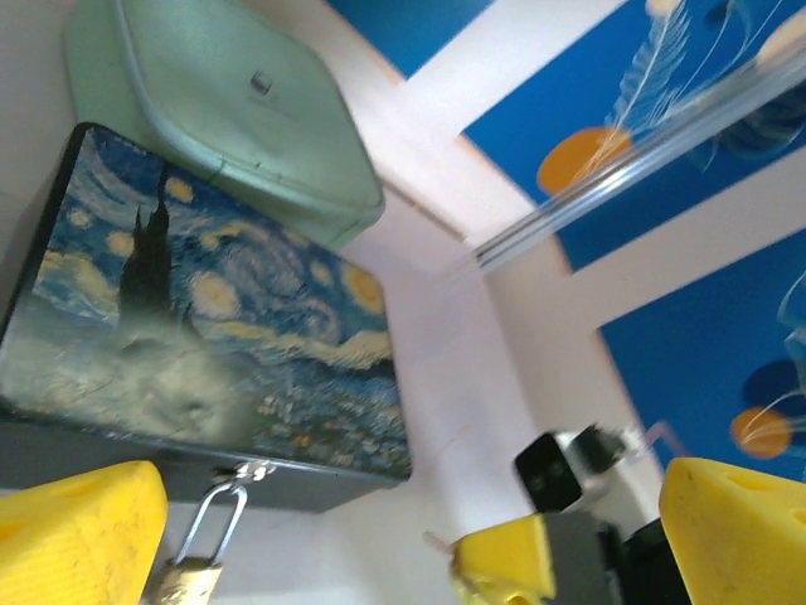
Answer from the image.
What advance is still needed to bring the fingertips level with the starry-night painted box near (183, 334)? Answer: 0.149 metres.
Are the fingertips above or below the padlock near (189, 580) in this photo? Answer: Above.
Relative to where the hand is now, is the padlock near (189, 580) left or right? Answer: Left.
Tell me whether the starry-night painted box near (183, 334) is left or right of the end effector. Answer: Left.
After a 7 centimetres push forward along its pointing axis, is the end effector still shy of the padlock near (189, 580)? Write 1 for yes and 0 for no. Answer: 1
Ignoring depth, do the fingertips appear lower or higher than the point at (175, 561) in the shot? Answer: Higher.
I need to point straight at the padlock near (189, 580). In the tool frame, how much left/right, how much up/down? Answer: Left 0.114 metres and down 0.169 metres.
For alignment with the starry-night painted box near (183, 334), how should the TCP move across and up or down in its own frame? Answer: Left 0.115 metres and down 0.052 metres.
